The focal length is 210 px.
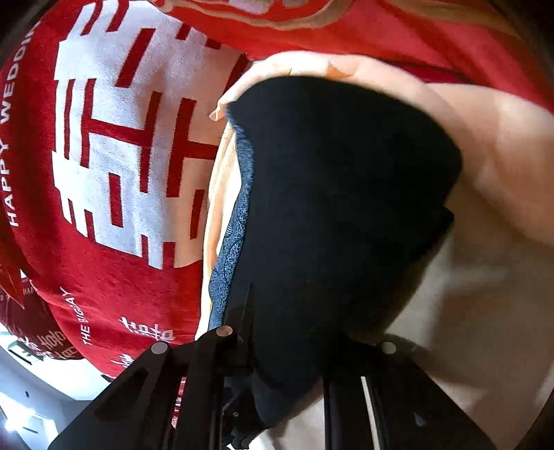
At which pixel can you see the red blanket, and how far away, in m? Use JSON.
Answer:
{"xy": [114, 277], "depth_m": 0.295}

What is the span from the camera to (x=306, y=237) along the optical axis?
0.314 feet

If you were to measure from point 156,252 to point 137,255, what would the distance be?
3.5cm

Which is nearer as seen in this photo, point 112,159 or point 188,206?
point 112,159

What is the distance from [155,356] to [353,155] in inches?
4.26

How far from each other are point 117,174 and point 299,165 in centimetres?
22.0

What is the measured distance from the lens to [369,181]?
73mm

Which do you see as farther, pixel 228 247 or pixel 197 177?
pixel 197 177

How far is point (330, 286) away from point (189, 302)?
0.356 meters

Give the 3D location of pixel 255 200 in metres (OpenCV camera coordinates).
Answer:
(-0.011, -0.022, 0.130)

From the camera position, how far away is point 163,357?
2.41 inches

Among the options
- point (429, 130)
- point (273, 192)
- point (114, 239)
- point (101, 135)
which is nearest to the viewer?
point (429, 130)

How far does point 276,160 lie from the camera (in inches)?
4.24

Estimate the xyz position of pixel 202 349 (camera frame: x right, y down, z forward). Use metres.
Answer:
(-0.026, 0.042, 0.068)

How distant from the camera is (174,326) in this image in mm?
417

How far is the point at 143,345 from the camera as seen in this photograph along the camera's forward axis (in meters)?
0.503

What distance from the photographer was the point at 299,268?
0.328ft

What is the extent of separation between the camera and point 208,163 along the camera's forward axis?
0.236m
